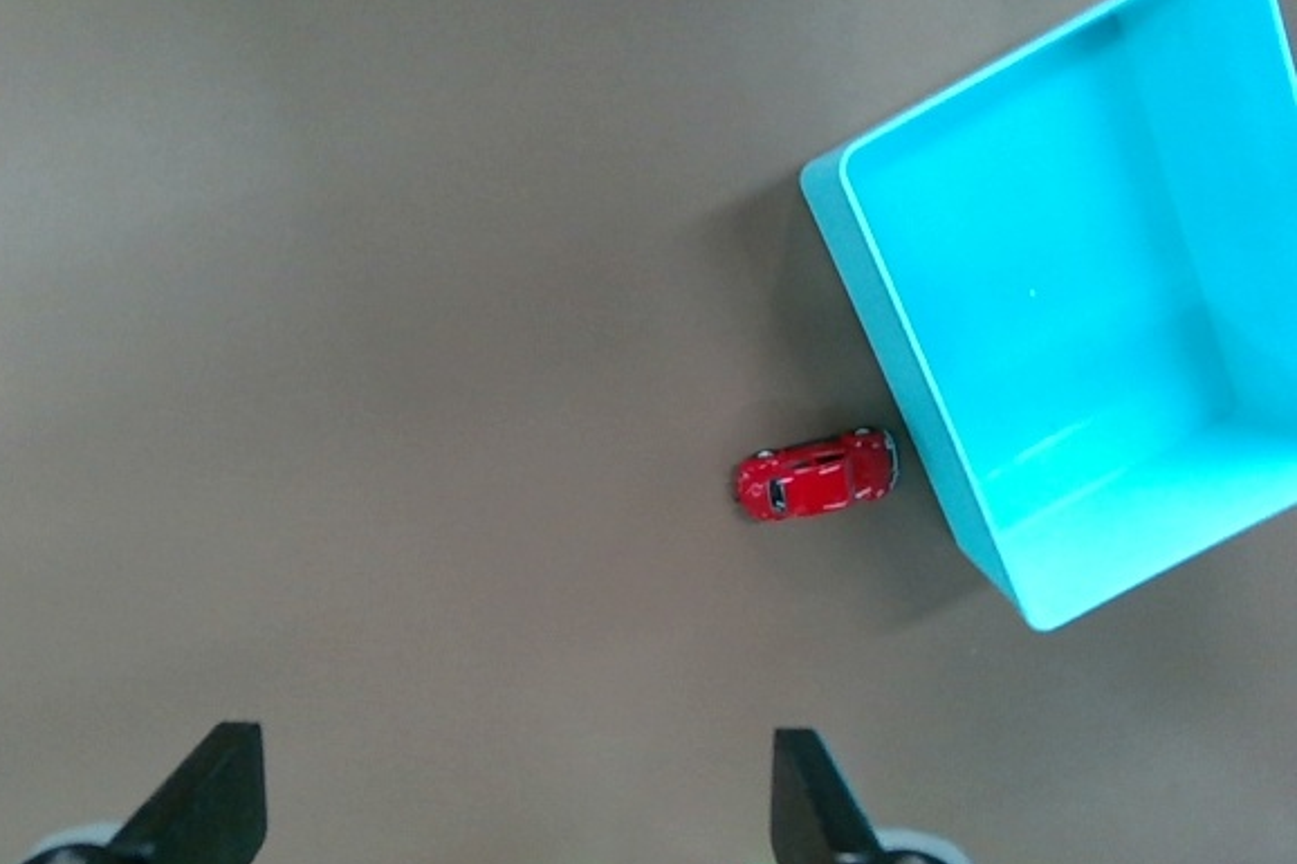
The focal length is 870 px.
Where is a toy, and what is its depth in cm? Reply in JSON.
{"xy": [820, 474], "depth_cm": 52.5}
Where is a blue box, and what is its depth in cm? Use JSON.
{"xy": [1060, 239], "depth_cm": 53.7}
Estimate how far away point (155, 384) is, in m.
0.53
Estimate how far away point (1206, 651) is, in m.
0.62
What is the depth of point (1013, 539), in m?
0.55
